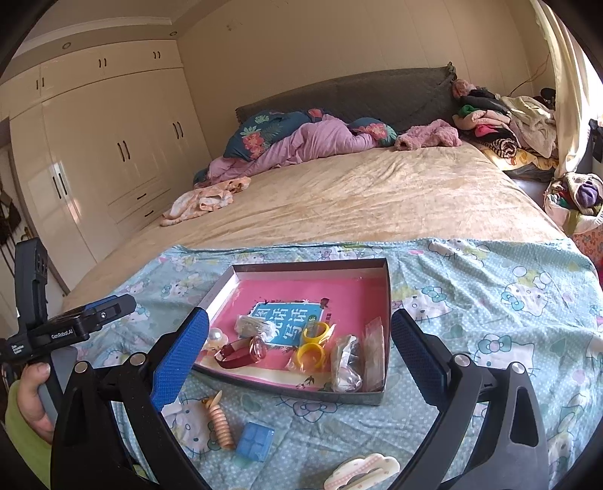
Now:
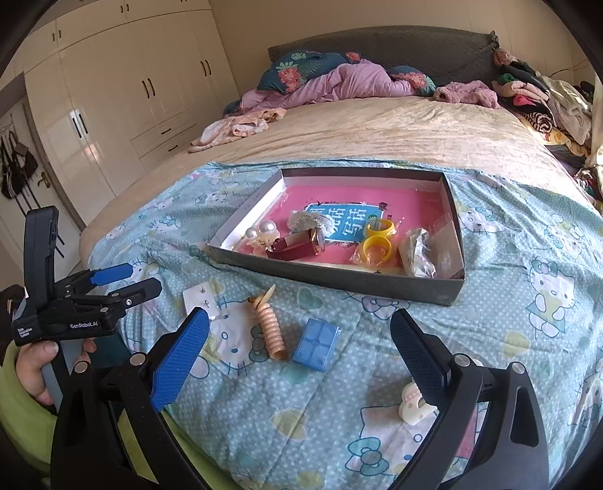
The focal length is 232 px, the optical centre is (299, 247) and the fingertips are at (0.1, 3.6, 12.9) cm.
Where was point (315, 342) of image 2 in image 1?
[252, 442]
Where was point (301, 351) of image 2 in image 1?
[241, 448]
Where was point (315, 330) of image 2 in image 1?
[251, 432]
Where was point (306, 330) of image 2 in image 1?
[245, 432]
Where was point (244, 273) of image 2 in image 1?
[199, 376]
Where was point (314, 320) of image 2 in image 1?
[251, 424]
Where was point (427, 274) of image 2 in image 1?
[351, 384]
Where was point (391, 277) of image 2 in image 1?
[312, 391]
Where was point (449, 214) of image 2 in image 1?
[380, 318]
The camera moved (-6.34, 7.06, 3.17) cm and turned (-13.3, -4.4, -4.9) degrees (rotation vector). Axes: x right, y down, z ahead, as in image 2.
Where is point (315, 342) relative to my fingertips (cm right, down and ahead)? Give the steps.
In image 1: (252, 442)
Lens distortion: too large to triangulate
Depth by eye ≈ 18.9 cm
Right of the camera ≈ 1.4 cm
Down from the camera ≈ 8.3 cm
Offset = (right, down, depth) − fingertips = (1.4, 8.3, 18.9) − (0.1, 3.6, 12.9) = (1.3, 4.7, 6.0) cm
Is that point where the fingertips would close? no
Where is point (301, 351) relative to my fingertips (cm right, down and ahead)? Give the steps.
In image 1: (241, 448)
Lens distortion: too large to triangulate
Depth by eye ≈ 18.7 cm
Right of the camera ≈ 0.2 cm
Down from the camera ≈ 9.0 cm
Offset = (right, down, depth) − fingertips = (0.2, 9.0, 18.7) − (0.1, 3.6, 12.9) = (0.1, 5.4, 5.8) cm
Is that point where the fingertips would close? no
